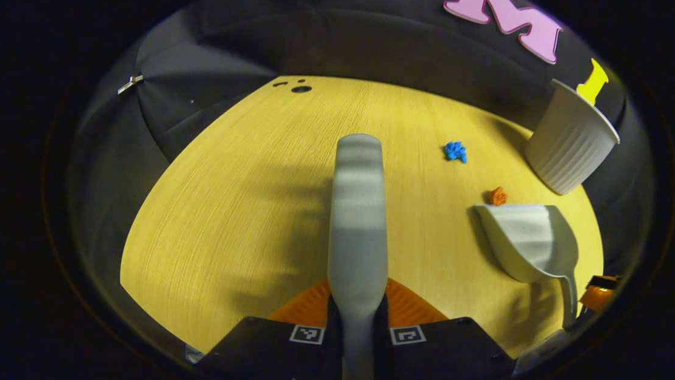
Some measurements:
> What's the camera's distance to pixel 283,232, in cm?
19.5
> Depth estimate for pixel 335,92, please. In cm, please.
43.1
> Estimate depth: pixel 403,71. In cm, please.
43.9
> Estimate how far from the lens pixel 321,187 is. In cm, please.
23.5
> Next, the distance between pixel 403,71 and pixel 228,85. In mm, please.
575
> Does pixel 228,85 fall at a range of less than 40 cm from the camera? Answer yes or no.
no
